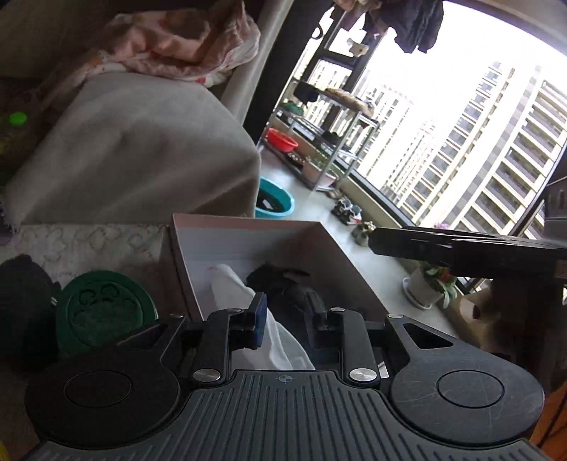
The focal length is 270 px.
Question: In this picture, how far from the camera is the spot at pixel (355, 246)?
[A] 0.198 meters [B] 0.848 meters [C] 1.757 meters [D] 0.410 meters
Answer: [C] 1.757 meters

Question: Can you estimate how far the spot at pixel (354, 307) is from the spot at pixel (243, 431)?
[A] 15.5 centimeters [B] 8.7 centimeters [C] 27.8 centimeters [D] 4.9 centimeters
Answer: [C] 27.8 centimeters

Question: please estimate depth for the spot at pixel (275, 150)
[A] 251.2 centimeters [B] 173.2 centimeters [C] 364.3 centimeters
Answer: [A] 251.2 centimeters

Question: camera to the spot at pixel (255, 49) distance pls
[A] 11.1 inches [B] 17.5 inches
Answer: [B] 17.5 inches

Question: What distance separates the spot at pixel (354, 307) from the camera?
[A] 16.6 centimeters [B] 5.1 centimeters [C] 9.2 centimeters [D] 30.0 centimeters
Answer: [D] 30.0 centimeters

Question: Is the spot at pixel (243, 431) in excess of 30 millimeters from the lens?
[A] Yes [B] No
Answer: [A] Yes

